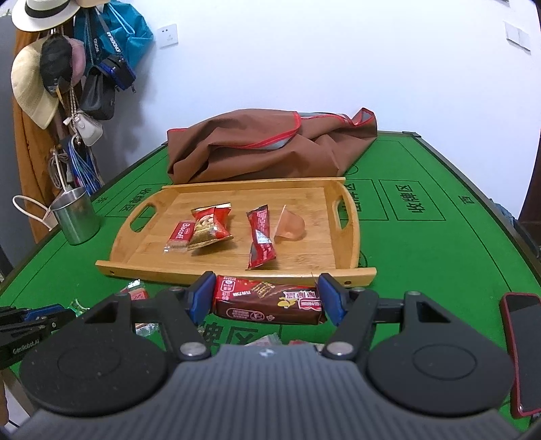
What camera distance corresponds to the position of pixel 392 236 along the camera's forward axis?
0.343 metres

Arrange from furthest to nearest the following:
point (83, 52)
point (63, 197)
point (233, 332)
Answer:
point (83, 52), point (63, 197), point (233, 332)

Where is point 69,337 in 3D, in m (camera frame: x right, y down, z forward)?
(-0.056, 0.035, 0.048)

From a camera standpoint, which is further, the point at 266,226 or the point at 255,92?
the point at 255,92

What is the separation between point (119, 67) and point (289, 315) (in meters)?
0.878

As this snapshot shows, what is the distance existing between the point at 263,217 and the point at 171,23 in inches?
35.57

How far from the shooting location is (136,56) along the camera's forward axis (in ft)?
2.413

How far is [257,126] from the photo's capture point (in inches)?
19.81

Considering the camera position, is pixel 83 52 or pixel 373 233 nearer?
pixel 373 233

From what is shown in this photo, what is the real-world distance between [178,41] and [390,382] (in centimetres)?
107.7

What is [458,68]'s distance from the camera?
61.3 cm

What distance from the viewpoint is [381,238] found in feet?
1.124

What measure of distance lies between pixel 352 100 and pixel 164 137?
0.778 meters

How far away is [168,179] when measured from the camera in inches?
24.60

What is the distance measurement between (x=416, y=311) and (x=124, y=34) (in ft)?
3.510

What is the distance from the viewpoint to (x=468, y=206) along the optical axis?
1.244 feet

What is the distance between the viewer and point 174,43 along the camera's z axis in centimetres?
76.8

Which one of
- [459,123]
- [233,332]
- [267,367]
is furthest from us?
[459,123]

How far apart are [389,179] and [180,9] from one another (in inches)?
37.49

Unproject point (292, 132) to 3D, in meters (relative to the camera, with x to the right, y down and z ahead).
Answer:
(0.051, -0.162, 0.476)

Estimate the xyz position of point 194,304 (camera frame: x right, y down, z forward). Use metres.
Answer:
(-0.029, 0.036, 0.095)

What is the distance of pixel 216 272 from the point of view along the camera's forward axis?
0.285 m

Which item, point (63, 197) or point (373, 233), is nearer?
point (373, 233)
